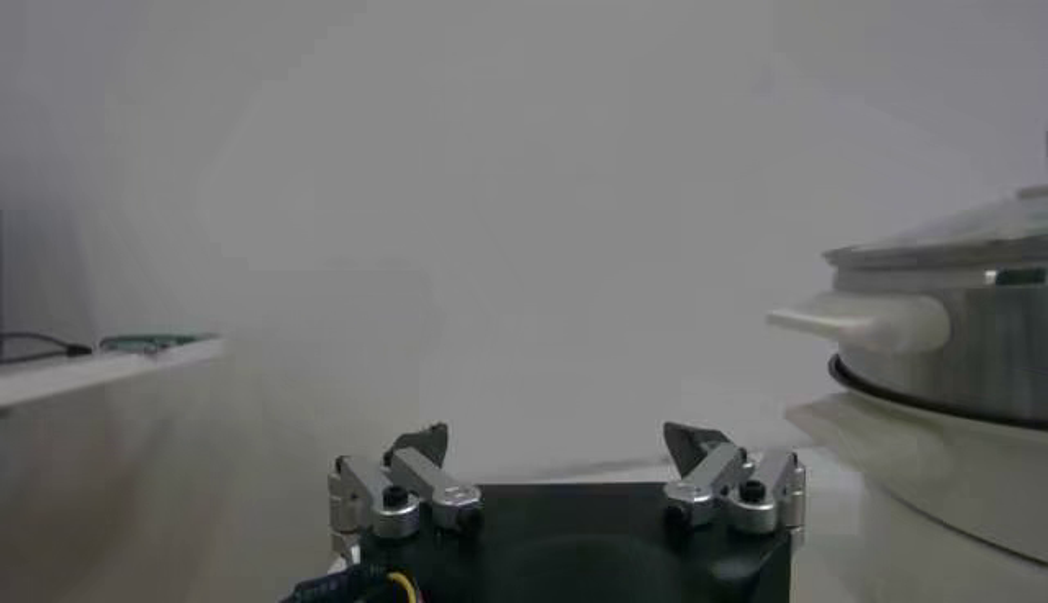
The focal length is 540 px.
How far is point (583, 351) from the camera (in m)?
0.605
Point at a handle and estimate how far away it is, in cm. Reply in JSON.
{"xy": [878, 323], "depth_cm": 23.3}
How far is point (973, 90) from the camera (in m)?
0.562
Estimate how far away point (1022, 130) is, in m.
0.563
